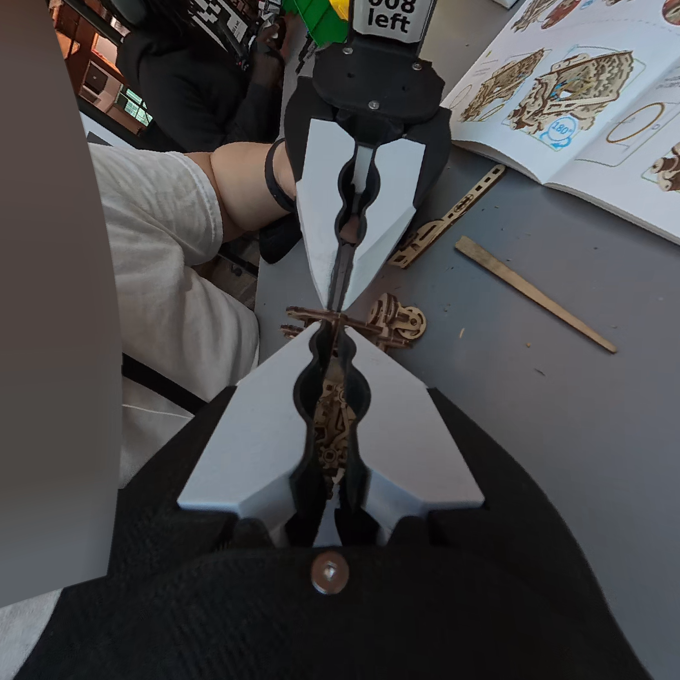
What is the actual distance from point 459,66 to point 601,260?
23.9 centimetres

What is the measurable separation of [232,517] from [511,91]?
0.26 meters

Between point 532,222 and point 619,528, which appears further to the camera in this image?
point 532,222

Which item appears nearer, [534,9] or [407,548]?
[407,548]

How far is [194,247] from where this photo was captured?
370 millimetres

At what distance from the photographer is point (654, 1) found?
155 millimetres

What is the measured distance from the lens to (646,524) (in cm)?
9.8

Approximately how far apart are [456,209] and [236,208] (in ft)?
0.90

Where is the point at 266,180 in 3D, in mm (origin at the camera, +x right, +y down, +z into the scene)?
(-76, -162, 328)

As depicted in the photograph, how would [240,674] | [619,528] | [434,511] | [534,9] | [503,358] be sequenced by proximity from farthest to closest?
[534,9]
[503,358]
[619,528]
[434,511]
[240,674]

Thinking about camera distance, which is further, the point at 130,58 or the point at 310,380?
the point at 130,58

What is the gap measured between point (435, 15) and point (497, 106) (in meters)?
0.24

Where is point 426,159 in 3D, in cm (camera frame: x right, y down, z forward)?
(4.5, -9.4, 17.0)

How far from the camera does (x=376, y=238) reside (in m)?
0.15

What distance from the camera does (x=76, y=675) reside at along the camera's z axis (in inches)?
1.50

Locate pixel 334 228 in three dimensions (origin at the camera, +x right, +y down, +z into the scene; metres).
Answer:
(-0.003, -0.053, 0.152)

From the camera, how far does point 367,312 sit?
0.23m

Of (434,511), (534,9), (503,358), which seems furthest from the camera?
(534,9)

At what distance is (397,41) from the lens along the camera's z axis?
186mm

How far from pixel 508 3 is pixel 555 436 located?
1.056 ft

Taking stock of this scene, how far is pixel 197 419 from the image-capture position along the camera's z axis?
0.270 feet

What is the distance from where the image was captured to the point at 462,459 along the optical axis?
0.07 metres

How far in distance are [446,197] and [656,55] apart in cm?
10.6
